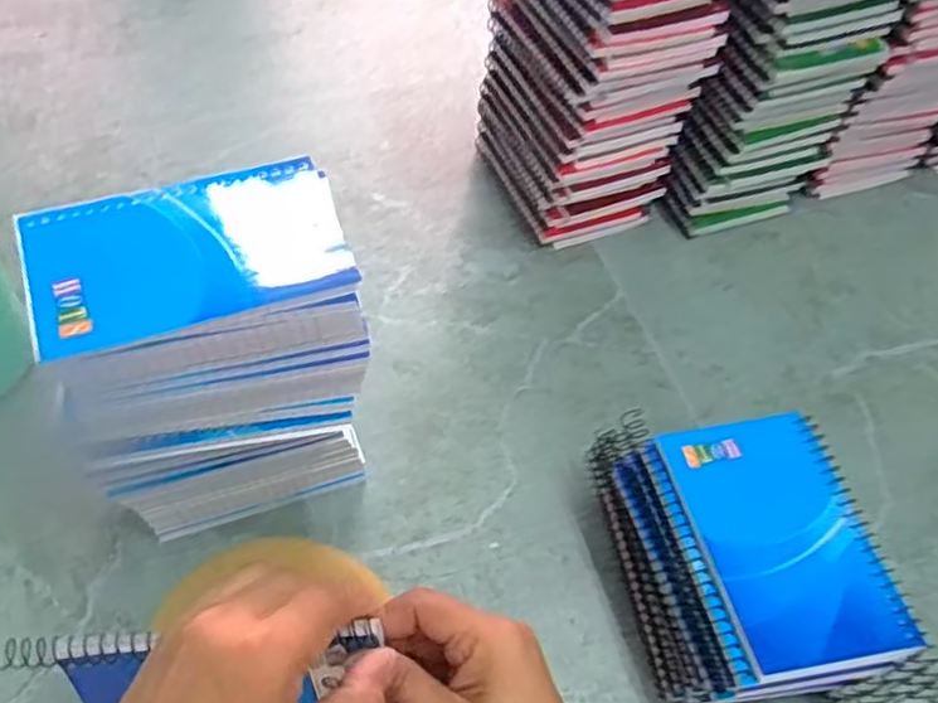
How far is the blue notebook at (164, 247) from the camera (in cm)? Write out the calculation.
Endpoints: (24, 291), (342, 228)
Physical size: about 13.7 cm
Size in pixels = sqrt((342 - 24)^2 + (291 - 228)^2) = 324 px
Focal length: about 810 px
Depth = focal length * physical size / size in pixels = 810 * 13.7 / 324 = 34.2 cm
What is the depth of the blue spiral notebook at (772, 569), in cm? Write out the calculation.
Endpoints: (736, 423), (848, 681)
Physical size: about 13.8 cm
Size in pixels = sqrt((848 - 736)^2 + (681 - 423)^2) = 281 px
Depth = focal length * physical size / size in pixels = 810 * 13.8 / 281 = 39.8 cm
